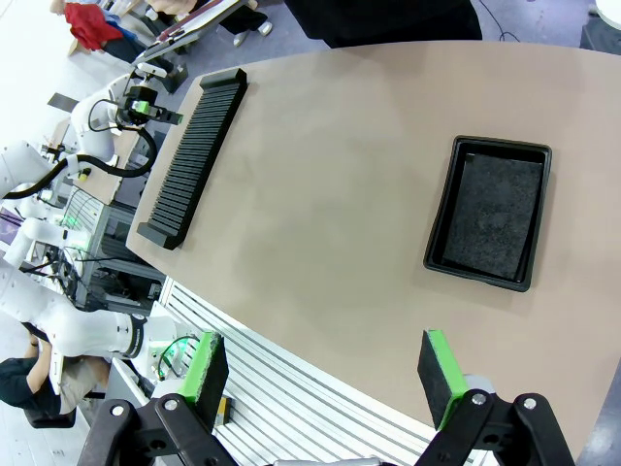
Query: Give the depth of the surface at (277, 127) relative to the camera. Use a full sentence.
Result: The surface at (277, 127) sits 715 mm from the camera.
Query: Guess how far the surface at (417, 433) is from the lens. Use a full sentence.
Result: The range from the camera to the surface at (417, 433) is 536 mm.
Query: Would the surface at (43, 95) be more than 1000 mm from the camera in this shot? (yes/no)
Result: Yes
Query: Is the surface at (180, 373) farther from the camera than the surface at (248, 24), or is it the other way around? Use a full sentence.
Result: Of the surface at (180, 373) and the surface at (248, 24), the more remote from the camera is the surface at (248, 24).
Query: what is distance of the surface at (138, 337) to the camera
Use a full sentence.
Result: Looking through the camera, the surface at (138, 337) is about 859 mm away.
